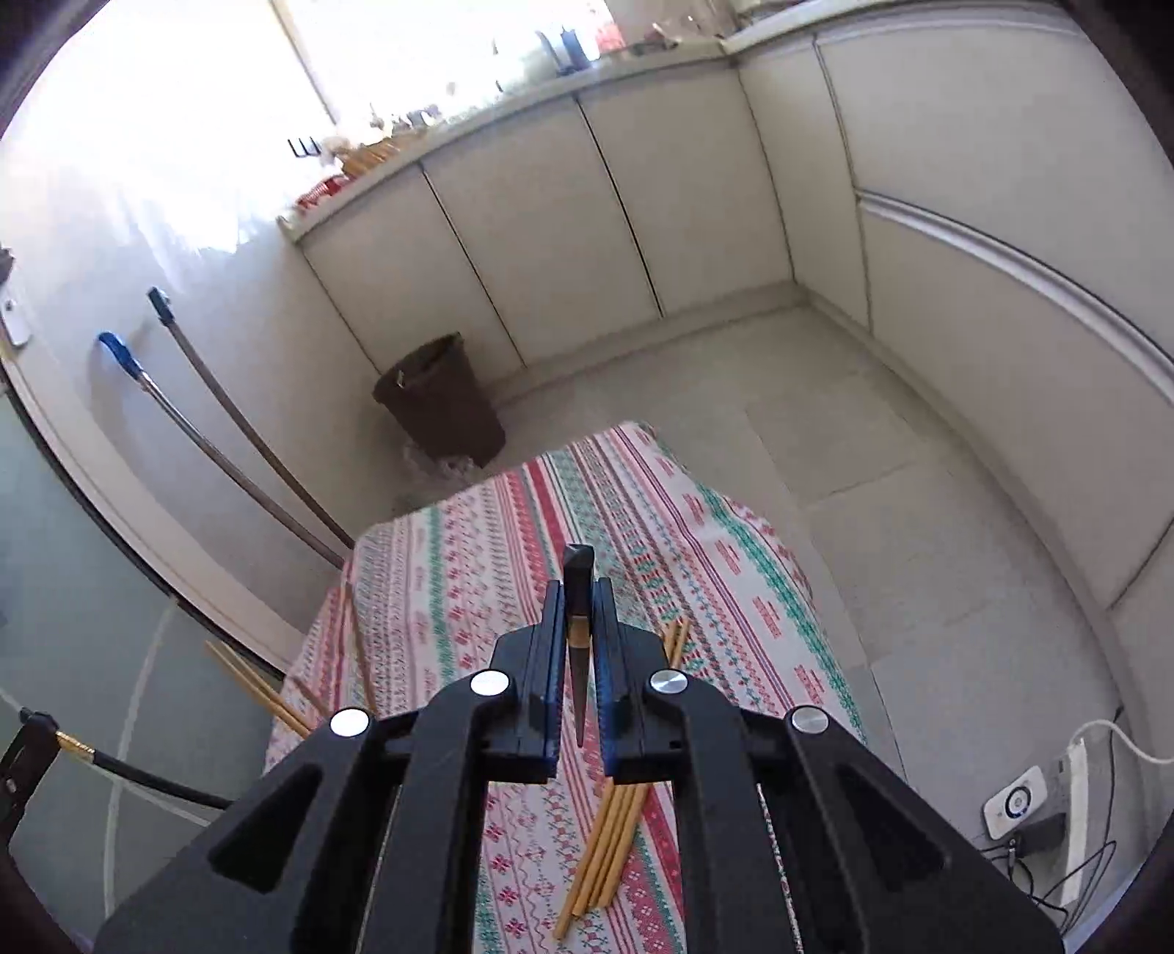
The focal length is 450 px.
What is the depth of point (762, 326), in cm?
111.4
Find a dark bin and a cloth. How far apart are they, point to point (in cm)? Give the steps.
Dark bin: at (430, 389), depth ≈ 94.3 cm
Cloth: at (454, 574), depth ≈ 48.4 cm
Gap in the image plane ≈ 36.4 cm
Depth gap = 94.3 - 48.4 = 45.9 cm
Total distance = √(gap in the image plane² + depth gap²) = √(36.4² + 45.9²) = 58.6 cm
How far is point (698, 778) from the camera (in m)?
0.056
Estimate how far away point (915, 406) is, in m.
0.717
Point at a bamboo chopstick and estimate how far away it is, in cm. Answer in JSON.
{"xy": [279, 710], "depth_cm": 25.2}
